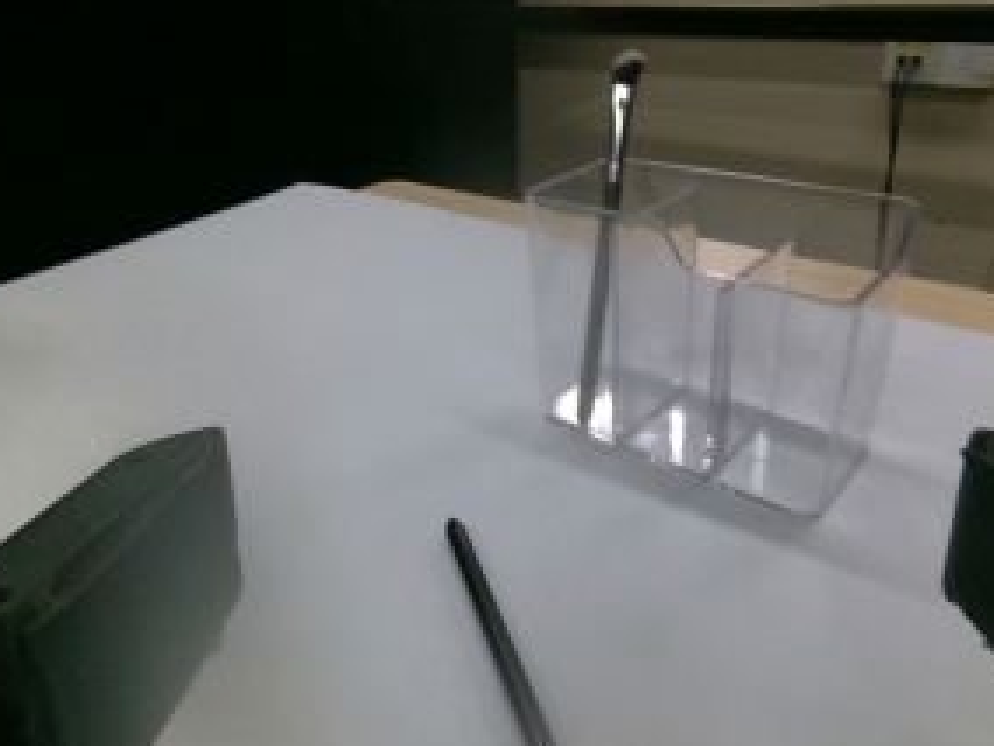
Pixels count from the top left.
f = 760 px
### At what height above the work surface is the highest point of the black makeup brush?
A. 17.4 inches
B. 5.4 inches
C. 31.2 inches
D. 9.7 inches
B. 5.4 inches

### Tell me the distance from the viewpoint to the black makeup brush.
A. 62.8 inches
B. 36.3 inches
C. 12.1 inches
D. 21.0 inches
C. 12.1 inches

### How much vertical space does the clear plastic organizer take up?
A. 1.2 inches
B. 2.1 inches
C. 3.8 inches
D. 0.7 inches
C. 3.8 inches

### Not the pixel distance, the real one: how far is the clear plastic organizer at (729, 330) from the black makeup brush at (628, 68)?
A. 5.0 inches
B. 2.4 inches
A. 5.0 inches

